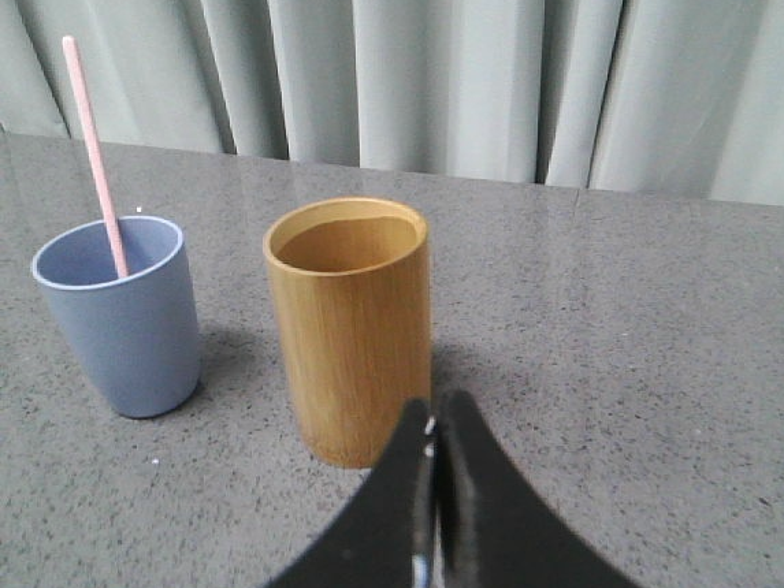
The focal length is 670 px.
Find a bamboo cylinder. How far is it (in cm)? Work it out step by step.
Location: (348, 326)
Edge pixels: (282, 345), (430, 317)
Size in pixels = √((430 - 282)² + (345 - 317)²) = 151 px
Physical size ≈ 7.7 cm
Depth = focal length × physical size / size in pixels = 670 × 7.7 / 151 = 34.2 cm
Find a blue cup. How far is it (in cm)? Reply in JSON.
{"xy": [125, 312], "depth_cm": 35.4}
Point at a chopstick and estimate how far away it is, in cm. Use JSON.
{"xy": [93, 153], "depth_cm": 39.3}
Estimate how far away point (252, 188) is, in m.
0.68
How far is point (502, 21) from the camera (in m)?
0.61
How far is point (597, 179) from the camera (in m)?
0.67
